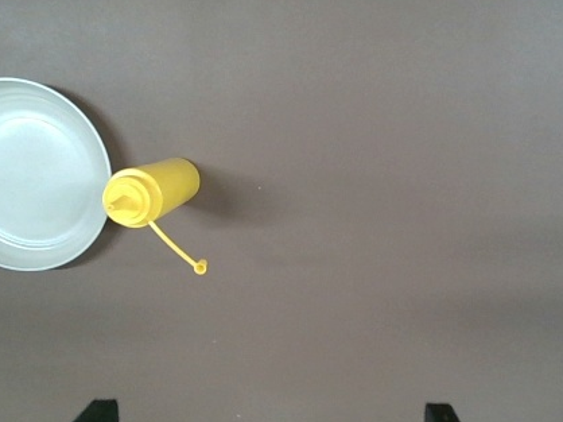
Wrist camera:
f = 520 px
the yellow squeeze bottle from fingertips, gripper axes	4.5 inches to the left / 2.2 inches up / 9.8 inches forward.
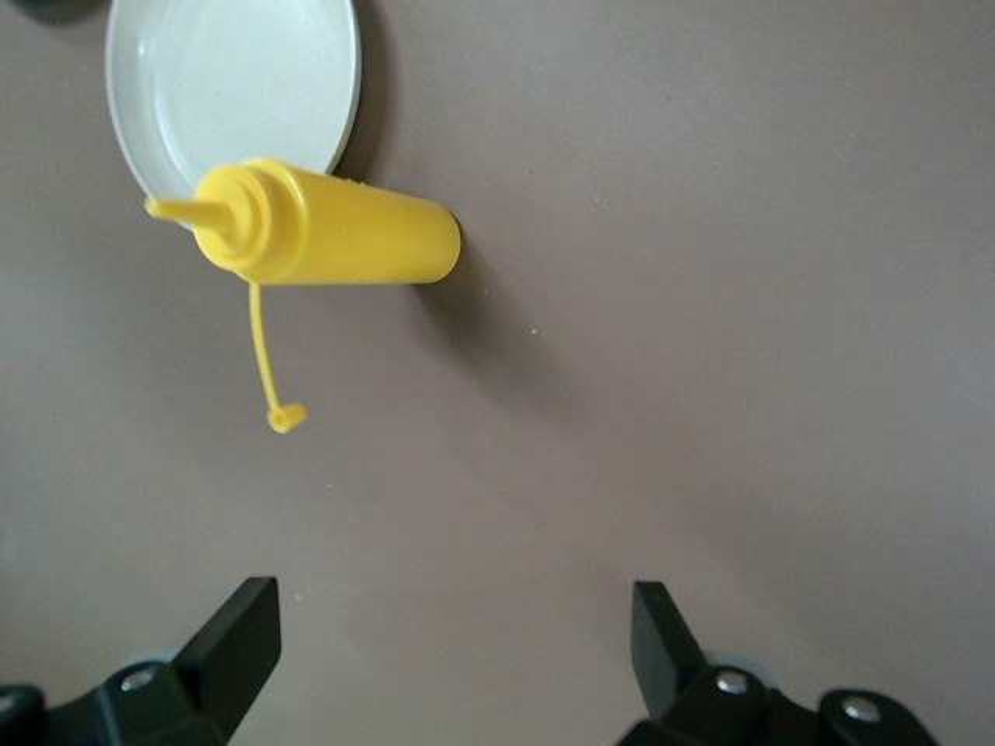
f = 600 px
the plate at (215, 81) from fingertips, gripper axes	6.8 inches to the left / 8.8 inches up / 9.9 inches forward.
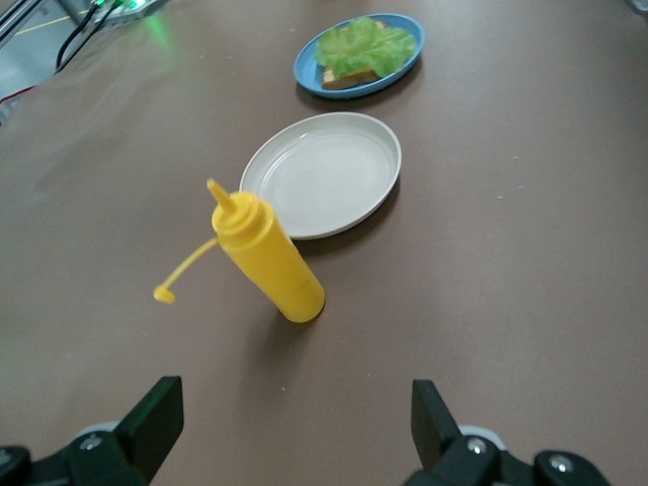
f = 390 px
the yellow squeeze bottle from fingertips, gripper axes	1.5 inches to the left / 2.0 inches up / 4.6 inches forward.
